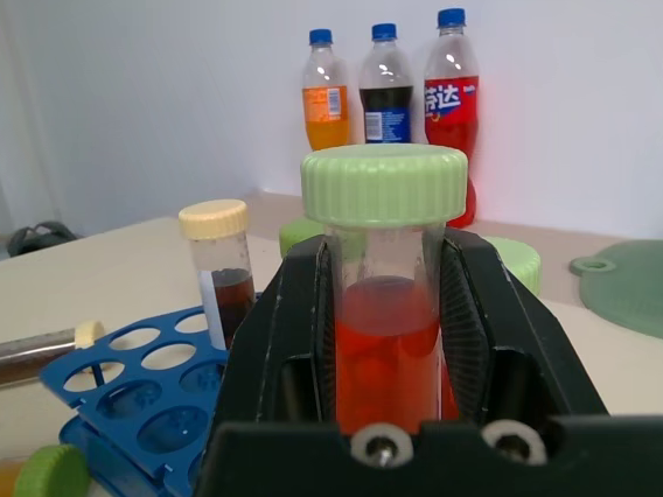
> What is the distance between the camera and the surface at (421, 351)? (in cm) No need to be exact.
10 cm.
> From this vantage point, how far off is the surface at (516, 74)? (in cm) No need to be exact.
51 cm.
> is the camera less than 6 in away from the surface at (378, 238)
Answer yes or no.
Yes.
